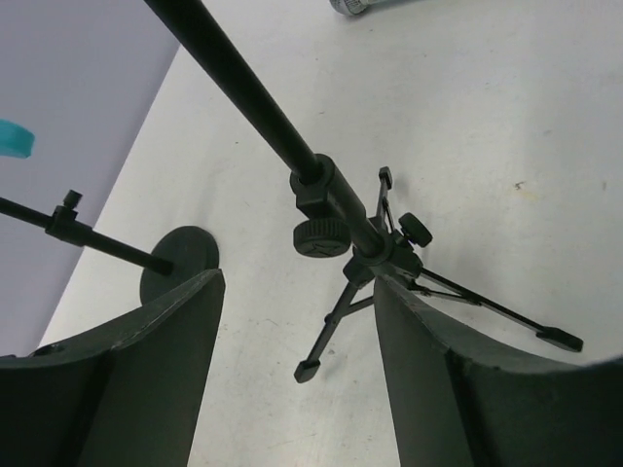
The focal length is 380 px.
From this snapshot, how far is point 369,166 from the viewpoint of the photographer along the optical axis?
35.9cm

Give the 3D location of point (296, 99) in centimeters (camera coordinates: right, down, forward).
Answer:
(-1.6, -16.5, 45.7)

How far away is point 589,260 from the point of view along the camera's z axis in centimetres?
23.8

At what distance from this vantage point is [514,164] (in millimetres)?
286

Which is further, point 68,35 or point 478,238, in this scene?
point 68,35

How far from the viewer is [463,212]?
294 mm

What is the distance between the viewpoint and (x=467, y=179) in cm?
30.2

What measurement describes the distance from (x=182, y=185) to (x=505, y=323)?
423mm

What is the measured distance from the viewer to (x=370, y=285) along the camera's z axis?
1.022 ft

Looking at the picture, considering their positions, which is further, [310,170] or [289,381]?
[289,381]

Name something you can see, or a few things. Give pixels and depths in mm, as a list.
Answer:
- pole (264,108): 113 mm

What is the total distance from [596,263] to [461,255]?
8.1 cm

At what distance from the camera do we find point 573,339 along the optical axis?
22.3 cm

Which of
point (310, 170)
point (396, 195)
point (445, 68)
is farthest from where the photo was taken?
point (445, 68)

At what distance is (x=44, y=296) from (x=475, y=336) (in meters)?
0.655

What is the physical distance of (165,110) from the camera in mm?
630

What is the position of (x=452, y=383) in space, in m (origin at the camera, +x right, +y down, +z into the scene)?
(0.025, 0.026, 0.068)

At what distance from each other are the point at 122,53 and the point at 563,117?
2.138 ft
